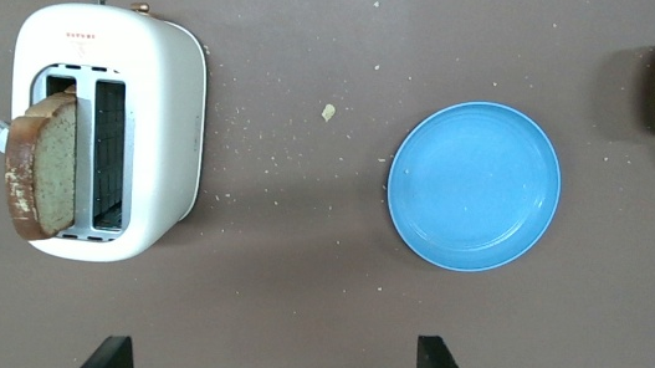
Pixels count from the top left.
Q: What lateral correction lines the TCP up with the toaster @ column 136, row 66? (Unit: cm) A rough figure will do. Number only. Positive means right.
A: -13
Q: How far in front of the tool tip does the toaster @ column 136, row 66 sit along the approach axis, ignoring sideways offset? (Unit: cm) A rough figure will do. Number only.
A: 24
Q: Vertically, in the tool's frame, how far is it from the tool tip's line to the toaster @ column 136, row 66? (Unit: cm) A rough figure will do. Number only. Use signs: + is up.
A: 12
